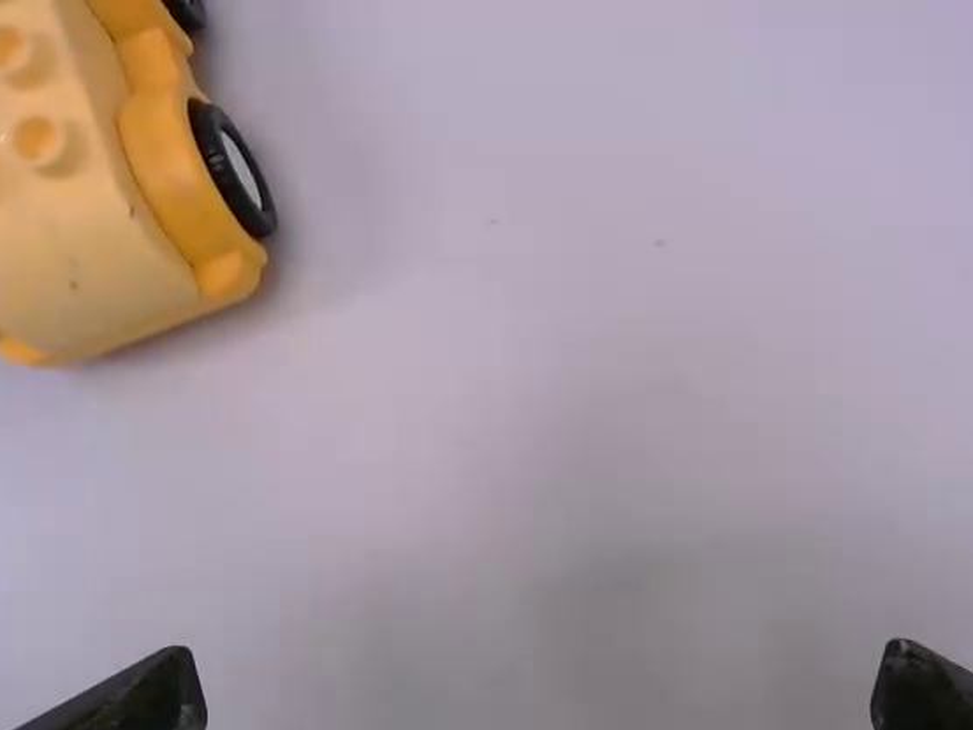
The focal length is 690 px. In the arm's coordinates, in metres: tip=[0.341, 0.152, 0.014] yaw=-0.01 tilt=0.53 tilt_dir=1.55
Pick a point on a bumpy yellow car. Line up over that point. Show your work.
Bumpy yellow car: pixel (124, 210)
Where the gripper would land: (539, 613)
Error right in the image ≈ -0.069 m
Error up in the image ≈ 0.073 m
Image right, in the arm's axes = (cos(yaw), sin(yaw)) = (cos(-0.01), sin(-0.01)) = (1.000, -0.010)
Image up, in the arm's axes = (-sin(yaw), cos(yaw)) = (0.010, 1.000)
Move = error right * image right + error up * image up = -0.069 * (1.000, -0.010) + 0.073 * (0.010, 1.000) = (-0.068, 0.074) m
Target = tip + move = (0.341, 0.152) + (-0.068, 0.074) = (0.273, 0.226) m
Length of the move = sqrt((-0.068)^2 + 0.074^2) = 0.100 m
Lined up before the move (within 0.02 m)? 0.100 >= 0.02, so no
